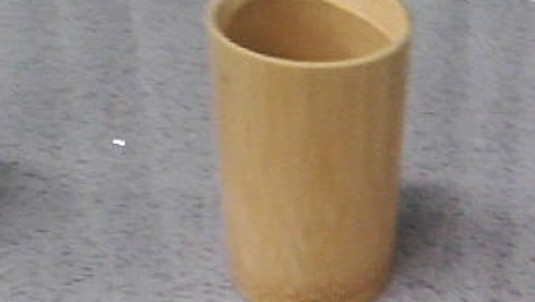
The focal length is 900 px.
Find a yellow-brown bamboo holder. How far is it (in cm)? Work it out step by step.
Pixel: (309, 46)
Edges: (219, 145), (401, 145)
Apparent size = 401 - 219 = 182 px
Real size ≈ 7.3 cm
Distance = focal length × real size / apparent size = 900 × 7.3 / 182 = 36.1 cm
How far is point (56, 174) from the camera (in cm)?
48.2
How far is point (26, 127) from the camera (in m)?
0.514
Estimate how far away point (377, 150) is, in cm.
35.9
